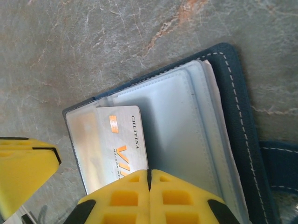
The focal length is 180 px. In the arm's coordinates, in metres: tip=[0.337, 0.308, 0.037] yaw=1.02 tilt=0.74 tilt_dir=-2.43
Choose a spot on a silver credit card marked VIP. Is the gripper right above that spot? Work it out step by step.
Silver credit card marked VIP: pixel (121, 140)
Where the gripper would land: (161, 172)
Error right in the picture ≈ -0.027 m
Error up in the picture ≈ 0.013 m
Picture right, in the arm's axes = (cos(yaw), sin(yaw)) = (cos(1.02), sin(1.02)) = (0.523, 0.852)
Picture up, in the arm's axes = (-sin(yaw), cos(yaw)) = (-0.852, 0.523)
Move = error right × picture right + error up × picture up = -0.027 × (0.523, 0.852) + 0.013 × (-0.852, 0.523) = (-0.025, -0.016) m
Goal = tip + move = (0.337, 0.308) + (-0.025, -0.016) = (0.312, 0.292) m
Length of the move = √((-0.025)² + (-0.016)²) = 0.030 m
Lined up (within 0.02 m)? 0.030 ≥ 0.02, so no
